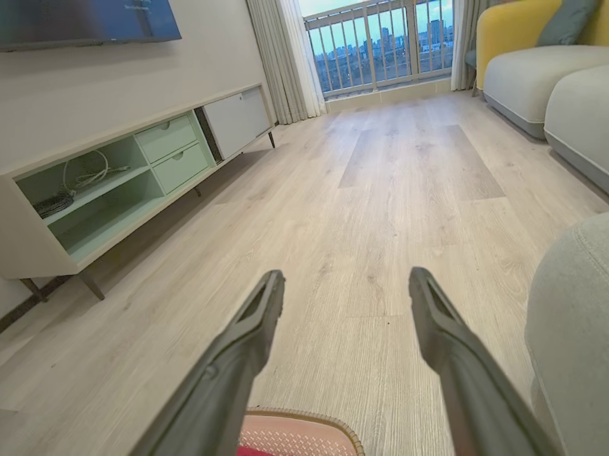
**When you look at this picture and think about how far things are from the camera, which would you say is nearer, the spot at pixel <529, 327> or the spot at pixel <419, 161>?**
the spot at pixel <529, 327>

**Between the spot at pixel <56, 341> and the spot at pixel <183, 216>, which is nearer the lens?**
the spot at pixel <56, 341>

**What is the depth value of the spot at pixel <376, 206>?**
1.39 meters

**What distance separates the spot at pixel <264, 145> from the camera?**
3.08 meters

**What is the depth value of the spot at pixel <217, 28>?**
2.83 meters

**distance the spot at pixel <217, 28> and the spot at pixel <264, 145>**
1.05 meters

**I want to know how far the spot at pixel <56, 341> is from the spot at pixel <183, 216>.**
0.90 meters

